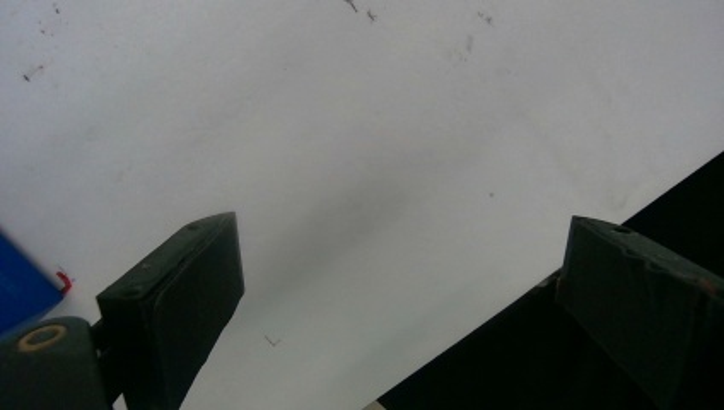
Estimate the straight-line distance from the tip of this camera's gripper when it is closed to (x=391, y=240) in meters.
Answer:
0.070

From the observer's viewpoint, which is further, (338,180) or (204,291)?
(338,180)

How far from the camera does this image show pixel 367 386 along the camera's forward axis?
196mm

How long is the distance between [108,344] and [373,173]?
0.130 metres

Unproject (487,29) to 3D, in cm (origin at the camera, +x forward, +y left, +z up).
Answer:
(16.7, -5.7, 8.0)

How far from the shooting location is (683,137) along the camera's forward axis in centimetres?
18.2

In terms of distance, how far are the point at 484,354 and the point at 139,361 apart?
0.587 ft

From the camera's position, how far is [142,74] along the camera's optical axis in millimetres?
162

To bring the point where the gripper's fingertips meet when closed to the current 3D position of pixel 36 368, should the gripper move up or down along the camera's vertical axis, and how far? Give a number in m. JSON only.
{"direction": "down", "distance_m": 0.016}

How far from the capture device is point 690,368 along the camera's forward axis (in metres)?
0.060

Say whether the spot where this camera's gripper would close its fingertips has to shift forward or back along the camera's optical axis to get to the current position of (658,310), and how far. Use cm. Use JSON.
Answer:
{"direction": "back", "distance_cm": 4.7}

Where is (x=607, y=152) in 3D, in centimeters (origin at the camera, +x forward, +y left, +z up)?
(18.1, -12.0, 2.6)

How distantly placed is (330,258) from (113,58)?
0.131 meters

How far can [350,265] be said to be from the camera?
0.184 m

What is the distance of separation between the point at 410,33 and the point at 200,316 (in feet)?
0.477

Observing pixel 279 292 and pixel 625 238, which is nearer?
pixel 625 238

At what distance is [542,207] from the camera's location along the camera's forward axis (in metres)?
0.184

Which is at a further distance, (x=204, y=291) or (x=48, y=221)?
(x=48, y=221)

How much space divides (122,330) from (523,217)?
173 millimetres

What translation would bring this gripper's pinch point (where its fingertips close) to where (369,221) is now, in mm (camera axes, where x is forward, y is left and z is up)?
(67, 6, 0)

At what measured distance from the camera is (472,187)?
18.0 cm

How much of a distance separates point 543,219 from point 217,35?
17.6 centimetres

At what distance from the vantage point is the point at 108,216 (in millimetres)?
173

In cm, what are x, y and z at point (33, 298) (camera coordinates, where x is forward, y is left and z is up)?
(16.4, 14.7, -4.1)

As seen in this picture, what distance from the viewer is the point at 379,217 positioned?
180mm
